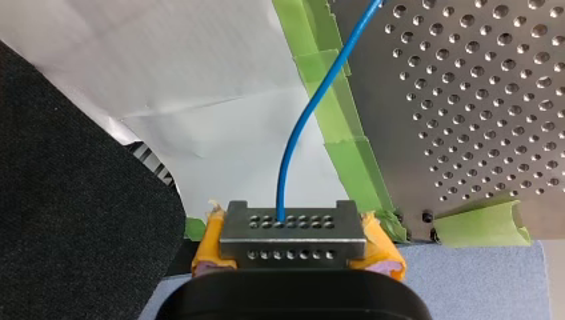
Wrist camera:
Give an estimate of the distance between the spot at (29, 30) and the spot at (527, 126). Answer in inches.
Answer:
My estimate is 19.0 in.
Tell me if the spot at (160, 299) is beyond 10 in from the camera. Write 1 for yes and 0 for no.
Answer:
1
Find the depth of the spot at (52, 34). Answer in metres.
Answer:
Around 0.420 m.
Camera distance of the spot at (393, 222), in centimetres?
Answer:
About 43.2 cm from the camera.
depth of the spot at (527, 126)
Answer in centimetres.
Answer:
I'd say 31.2 cm.
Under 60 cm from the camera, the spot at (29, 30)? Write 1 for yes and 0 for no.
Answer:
1
